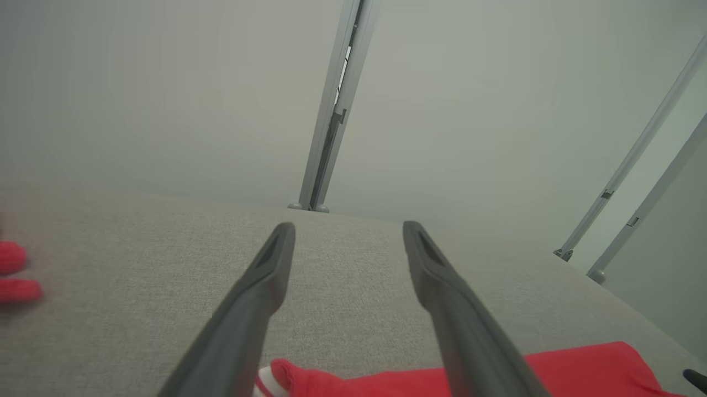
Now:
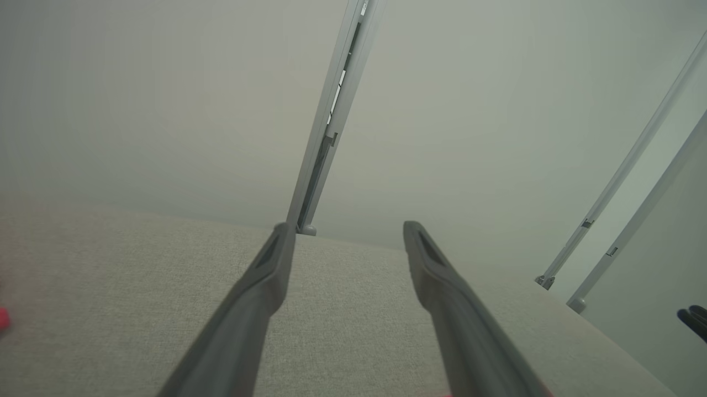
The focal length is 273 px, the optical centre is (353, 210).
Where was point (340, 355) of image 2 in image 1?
[358, 320]
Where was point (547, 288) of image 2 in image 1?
[566, 259]
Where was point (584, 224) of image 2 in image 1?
[604, 194]
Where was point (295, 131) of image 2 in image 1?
[303, 110]
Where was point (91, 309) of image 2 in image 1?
[118, 280]
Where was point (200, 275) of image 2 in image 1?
[218, 248]
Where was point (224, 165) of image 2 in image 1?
[235, 147]
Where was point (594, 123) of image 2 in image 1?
[614, 87]
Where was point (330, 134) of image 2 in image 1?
[339, 111]
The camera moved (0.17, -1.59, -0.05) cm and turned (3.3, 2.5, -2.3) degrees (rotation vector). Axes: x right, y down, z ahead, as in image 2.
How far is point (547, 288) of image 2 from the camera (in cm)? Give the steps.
In image 1: (566, 259)
Lens distortion: small
With the camera's turn undone = (566, 259) rotated by (-3.3, -2.5, 2.3) degrees = (548, 282)
Disparity in y = 282 - 288 = -6 px, too small to triangulate
Depth ≈ 108.5 cm
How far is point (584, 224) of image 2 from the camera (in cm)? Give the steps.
In image 1: (604, 194)
Lens distortion: too large to triangulate
Depth ≈ 98.3 cm
